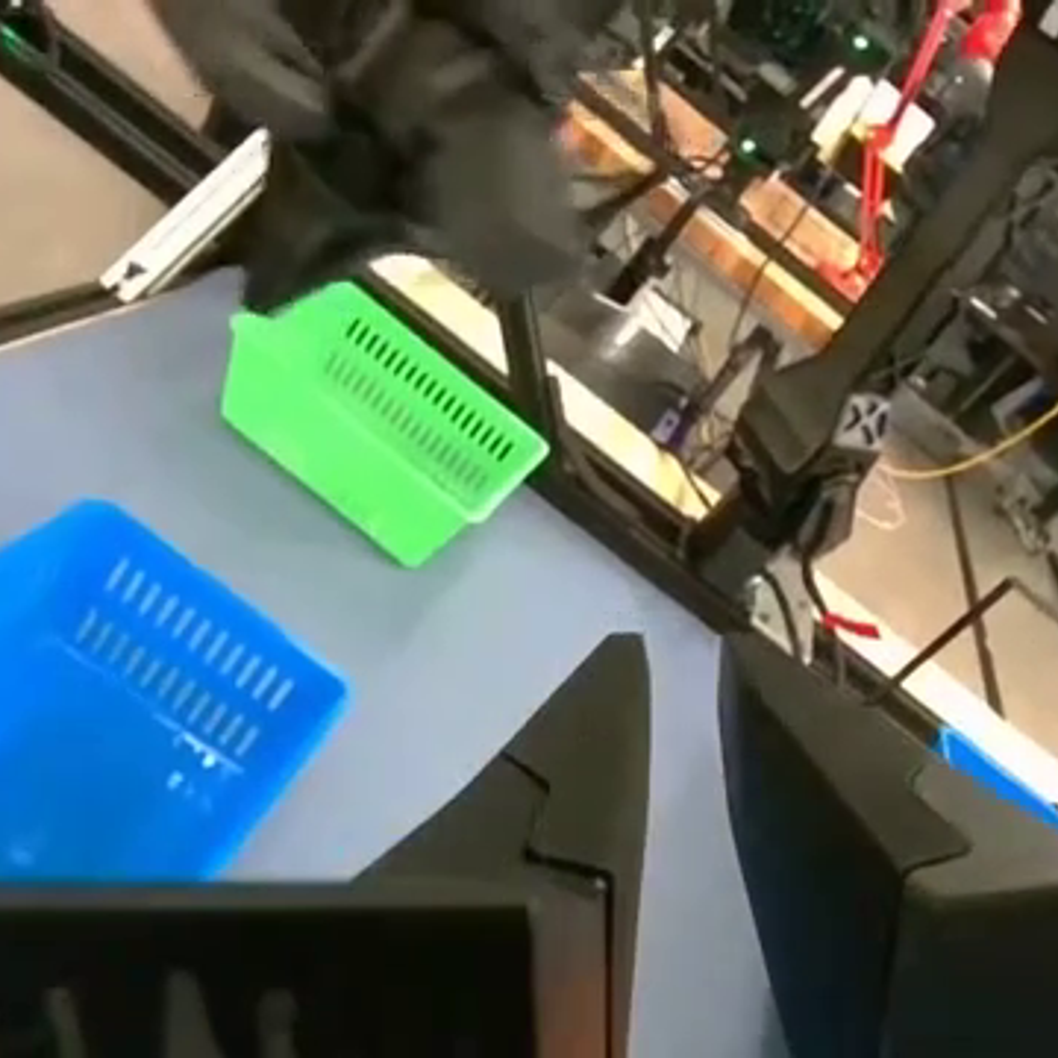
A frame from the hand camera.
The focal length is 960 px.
Query: Determine the length of the green basket at (362, 442). Tell me briefly.
Result: Probably 0.18m.
Query: When you look at this picture and think about how far things are from the camera, which would you say is nearer, the green basket at (362, 442) or the blue basket at (63, 724)? Tell me briefly.
Result: The blue basket, I think.
